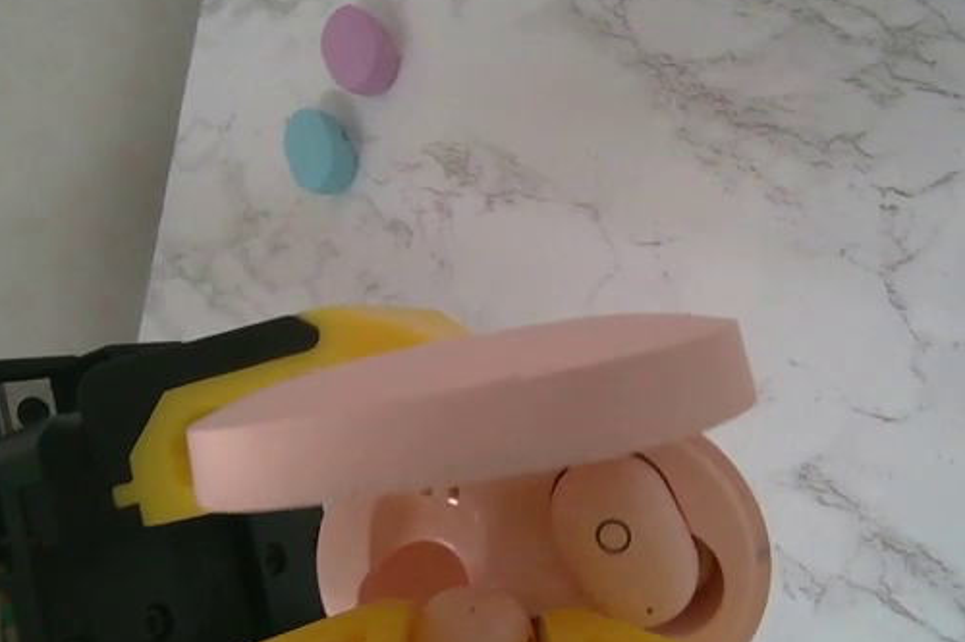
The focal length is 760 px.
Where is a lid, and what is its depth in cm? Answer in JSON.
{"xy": [464, 409], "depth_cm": 6.2}
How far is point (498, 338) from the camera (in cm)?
8.1
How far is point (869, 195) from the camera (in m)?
0.317
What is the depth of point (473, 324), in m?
0.440
